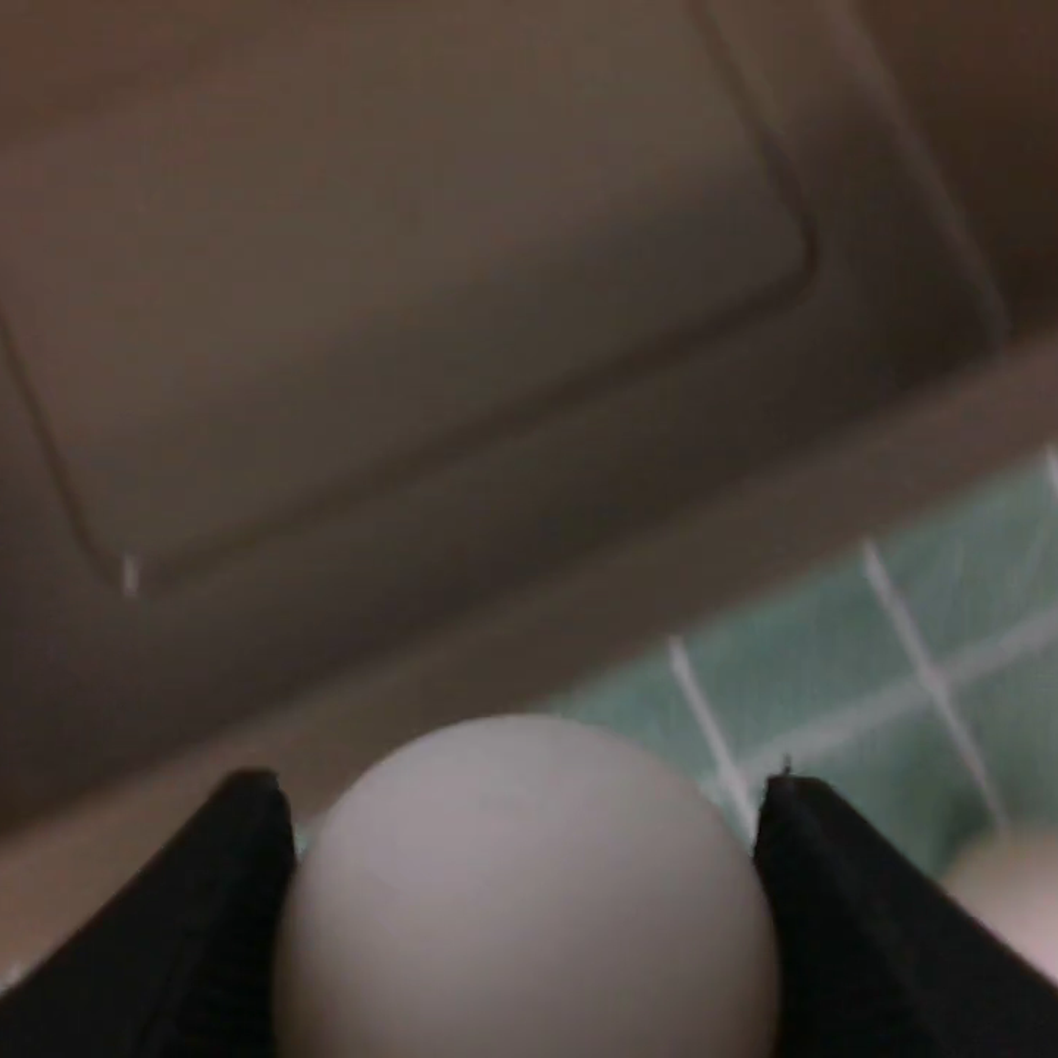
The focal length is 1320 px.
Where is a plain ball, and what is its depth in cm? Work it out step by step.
Position in the image: (526, 916)
Edges: (291, 886), (760, 886)
Apparent span = 760 - 291 = 469 px
Actual span ≈ 3.4 cm
Distance = focal length × actual span / apparent span = 1320 × 3.4 / 469 = 9.6 cm
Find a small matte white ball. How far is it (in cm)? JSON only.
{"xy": [1049, 894], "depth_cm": 23.9}
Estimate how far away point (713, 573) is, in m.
0.165
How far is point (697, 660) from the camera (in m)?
0.272
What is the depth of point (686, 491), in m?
0.277
